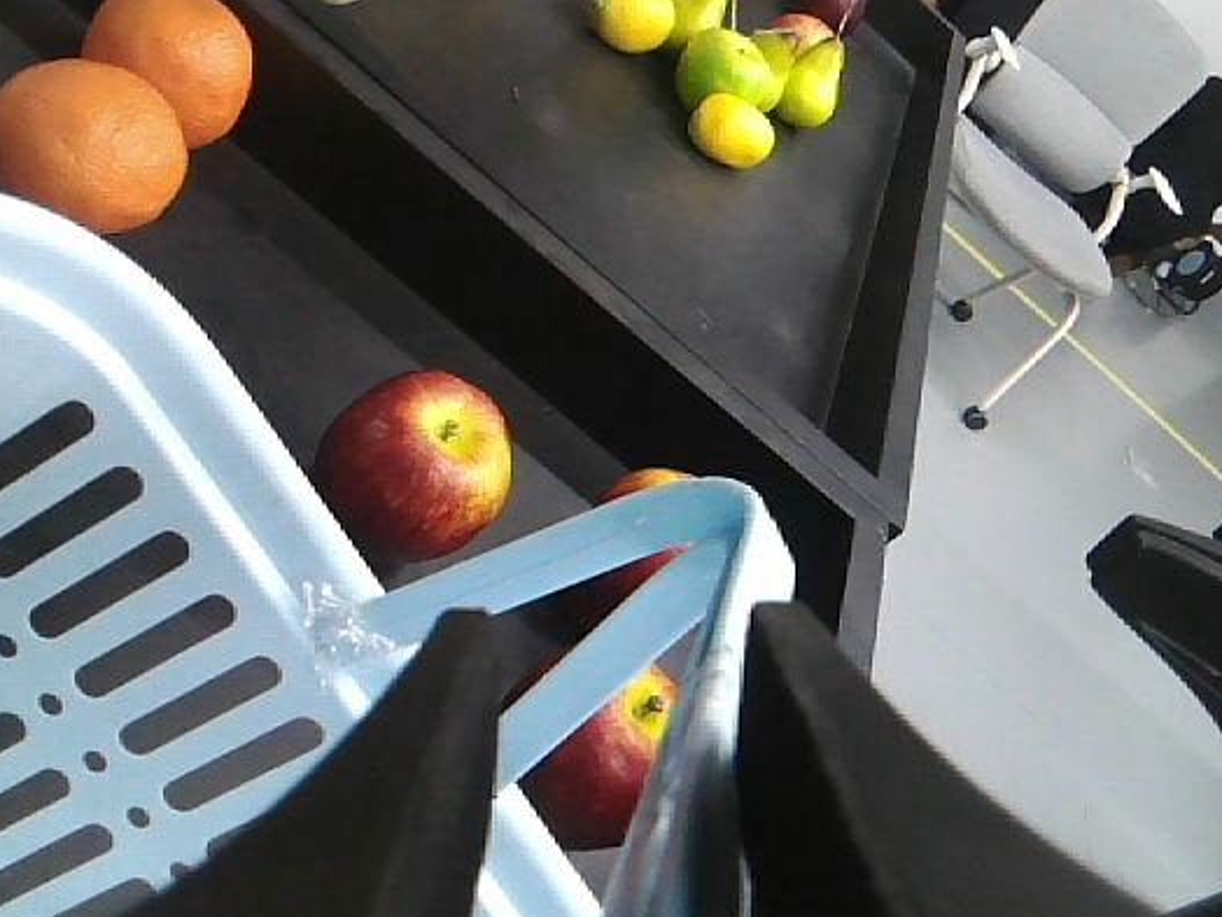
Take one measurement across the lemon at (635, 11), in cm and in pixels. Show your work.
Physical size ≈ 7.4 cm
Edges: (591, 11), (675, 11)
Size in the image = 675 - 591 = 84 px
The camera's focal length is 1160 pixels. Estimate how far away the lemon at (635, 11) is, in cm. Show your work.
Distance = focal length · physical size / size in the image = 1160 · 7.4 / 84 = 102.2 cm
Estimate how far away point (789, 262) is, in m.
0.965
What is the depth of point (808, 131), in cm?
120.5
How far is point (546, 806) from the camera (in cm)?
43.1
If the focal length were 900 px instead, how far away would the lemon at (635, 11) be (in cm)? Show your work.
Distance = focal length · physical size / size in the image = 900 · 7.4 / 84 = 79.3 cm
